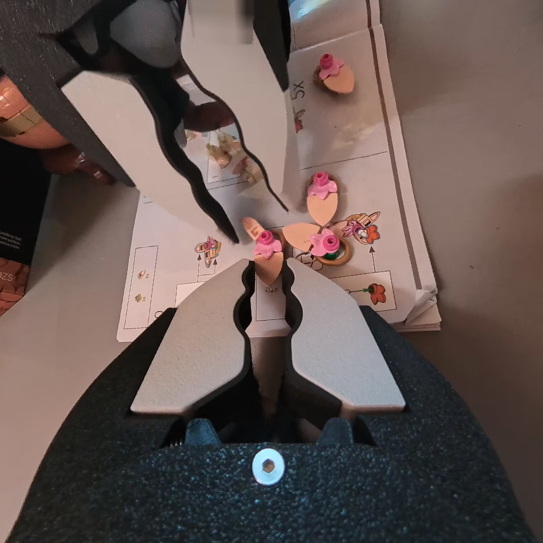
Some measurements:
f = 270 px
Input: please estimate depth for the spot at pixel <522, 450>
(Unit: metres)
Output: 0.099
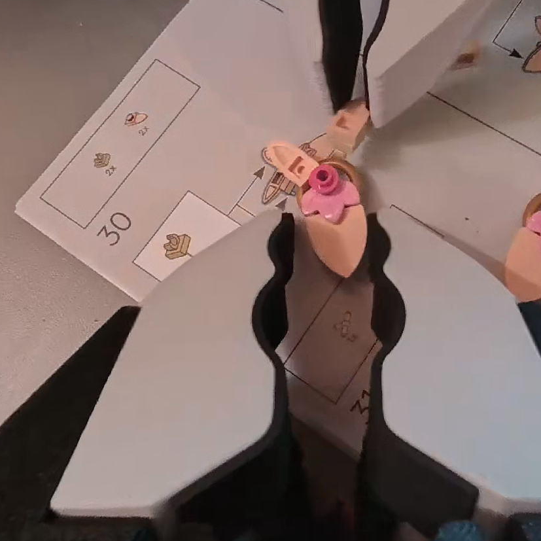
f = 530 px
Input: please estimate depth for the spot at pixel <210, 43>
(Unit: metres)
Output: 0.165
